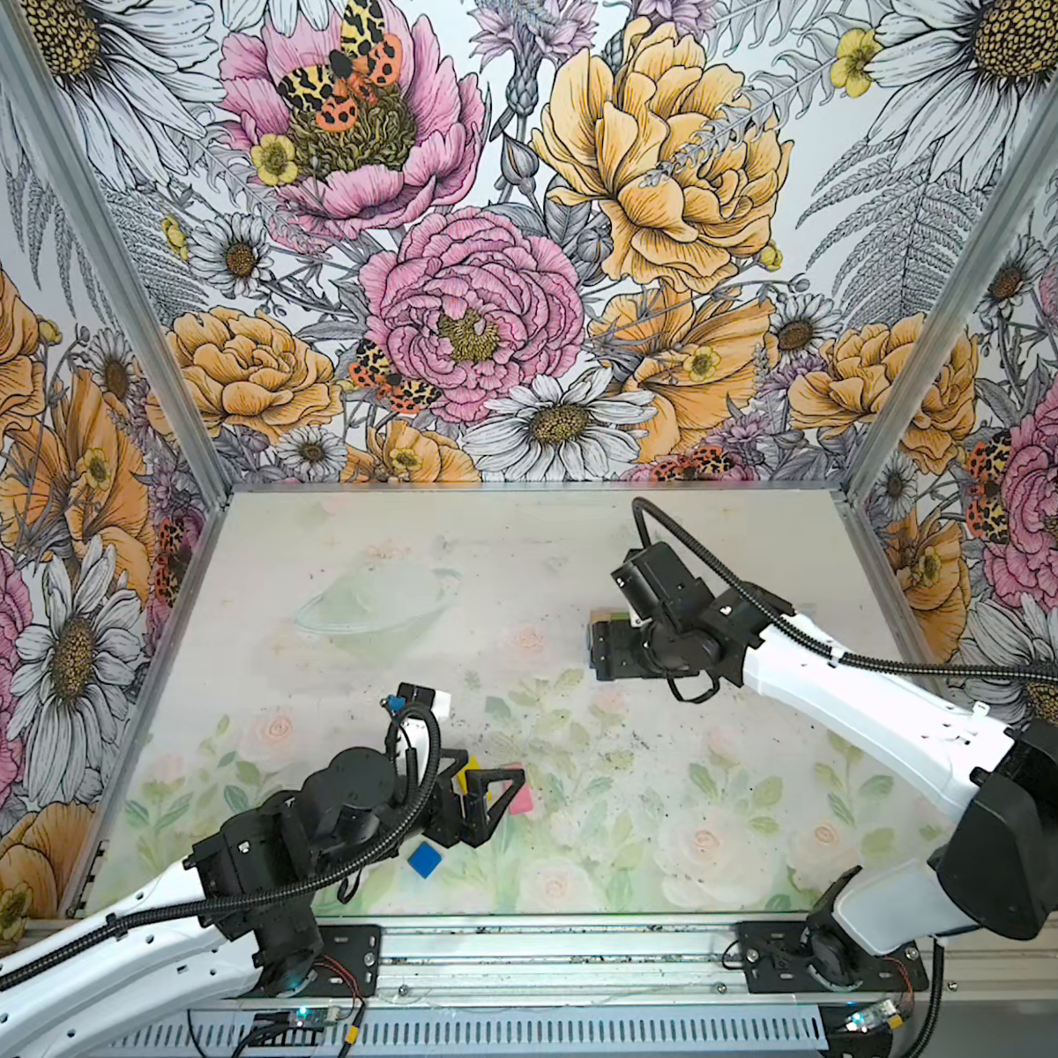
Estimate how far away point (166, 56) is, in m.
0.77
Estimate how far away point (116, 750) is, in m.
0.96
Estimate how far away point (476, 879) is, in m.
0.81
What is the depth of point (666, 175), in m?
0.87
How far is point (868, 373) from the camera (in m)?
1.10
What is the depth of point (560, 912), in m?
0.79
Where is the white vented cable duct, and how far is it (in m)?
(477, 1033), 0.718 m
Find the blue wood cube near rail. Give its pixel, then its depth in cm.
(425, 860), 82.1 cm
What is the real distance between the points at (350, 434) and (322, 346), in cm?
17.5
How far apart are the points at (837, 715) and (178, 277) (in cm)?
99.8
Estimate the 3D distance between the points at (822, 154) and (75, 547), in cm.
107.9
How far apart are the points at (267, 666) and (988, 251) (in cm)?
118.7
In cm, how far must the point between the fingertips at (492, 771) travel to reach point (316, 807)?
24.1
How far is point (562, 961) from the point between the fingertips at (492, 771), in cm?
25.3
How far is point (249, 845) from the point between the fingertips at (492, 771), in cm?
25.9
